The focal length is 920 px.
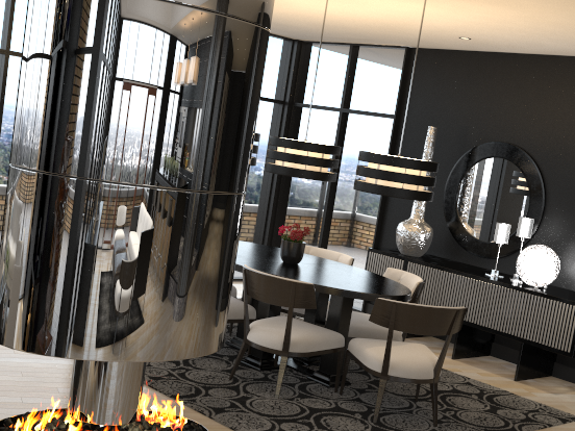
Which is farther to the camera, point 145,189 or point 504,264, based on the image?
point 504,264

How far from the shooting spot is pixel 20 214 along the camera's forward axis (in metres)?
2.98

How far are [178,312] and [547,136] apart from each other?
18.7 ft

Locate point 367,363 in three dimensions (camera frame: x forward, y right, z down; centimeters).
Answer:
(587, 51, 95)

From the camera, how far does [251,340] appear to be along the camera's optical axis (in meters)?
6.11

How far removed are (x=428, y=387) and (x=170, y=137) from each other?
4324 millimetres

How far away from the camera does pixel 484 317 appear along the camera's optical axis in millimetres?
7737

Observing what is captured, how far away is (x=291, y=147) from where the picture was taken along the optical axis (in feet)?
21.6

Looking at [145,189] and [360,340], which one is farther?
[360,340]

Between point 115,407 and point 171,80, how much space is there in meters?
1.17

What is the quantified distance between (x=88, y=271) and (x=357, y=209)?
6776 millimetres

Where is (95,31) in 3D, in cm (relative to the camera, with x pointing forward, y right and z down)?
(289, -60, -57)

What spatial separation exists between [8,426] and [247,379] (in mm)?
3037

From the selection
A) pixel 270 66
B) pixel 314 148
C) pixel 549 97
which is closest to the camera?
pixel 314 148

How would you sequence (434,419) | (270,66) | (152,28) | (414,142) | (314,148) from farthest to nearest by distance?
(270,66) > (414,142) > (314,148) > (434,419) > (152,28)

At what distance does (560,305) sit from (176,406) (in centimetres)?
450

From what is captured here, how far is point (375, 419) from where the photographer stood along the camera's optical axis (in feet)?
18.8

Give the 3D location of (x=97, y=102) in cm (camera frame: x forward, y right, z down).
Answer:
(291, -60, -35)

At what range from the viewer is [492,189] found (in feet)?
27.7

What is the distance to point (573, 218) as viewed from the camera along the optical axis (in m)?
7.87

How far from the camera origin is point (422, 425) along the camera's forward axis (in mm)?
5847

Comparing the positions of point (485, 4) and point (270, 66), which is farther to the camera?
point (270, 66)

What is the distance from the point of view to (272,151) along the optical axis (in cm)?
668
